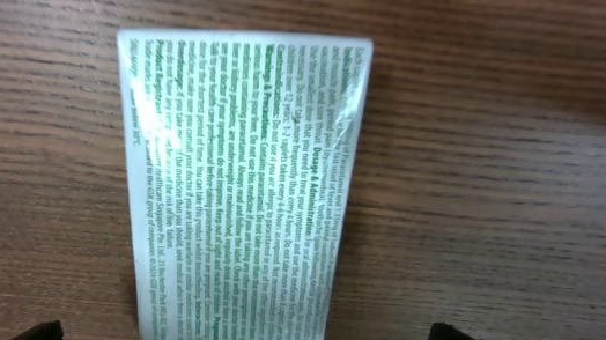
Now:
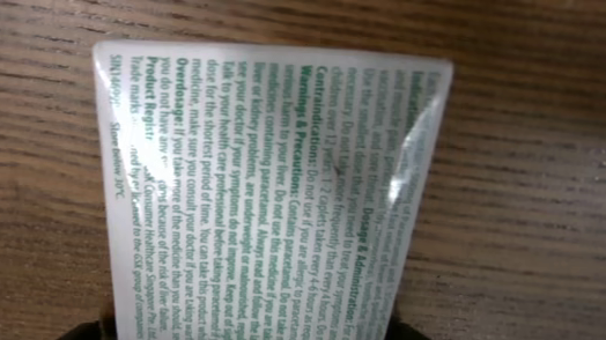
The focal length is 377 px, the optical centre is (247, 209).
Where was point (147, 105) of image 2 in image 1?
[156, 75]
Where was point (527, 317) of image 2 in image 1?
[464, 254]
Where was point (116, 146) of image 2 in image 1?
[134, 105]
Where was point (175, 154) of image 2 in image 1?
[177, 110]
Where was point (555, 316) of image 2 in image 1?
[486, 253]
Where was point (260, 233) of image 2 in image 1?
[240, 168]
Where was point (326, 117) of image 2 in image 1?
[285, 81]
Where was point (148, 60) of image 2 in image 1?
[157, 42]
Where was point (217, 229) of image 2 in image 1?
[209, 166]
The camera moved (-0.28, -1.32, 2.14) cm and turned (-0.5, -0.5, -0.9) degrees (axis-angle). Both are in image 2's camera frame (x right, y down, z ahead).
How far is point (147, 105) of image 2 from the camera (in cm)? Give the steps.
Same point in image 1: (156, 75)
Lens distortion: small
Without the rotation = (156, 75) rotated by (0.5, 0.5, 0.9) degrees = (161, 70)
Disparity in y = 70 - 105 = -35 px
Pixels from centre = 70 - 209 = -139 px
Depth = (focal length * move down - pixels from centre * move ahead) / disparity = (377 * (-1.32) - (-139) * 2.14) / (-35) = (-497.64 - (-297.46)) / (-35) = -200.18 / (-35) = 5.7 cm
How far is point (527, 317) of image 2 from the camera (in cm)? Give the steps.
Same point in image 1: (464, 254)
Lens distortion: small
Without the rotation = (464, 254) rotated by (0.5, 0.5, 0.9) degrees = (467, 254)
Disparity in y = 254 - 317 = -63 px
Pixels from centre = 254 - 209 = 45 px
Depth = (focal length * move down - pixels from centre * move ahead) / disparity = (377 * (-1.32) - 45 * 2.14) / (-63) = (-497.64 - 96.3) / (-63) = -593.94 / (-63) = 9.4 cm
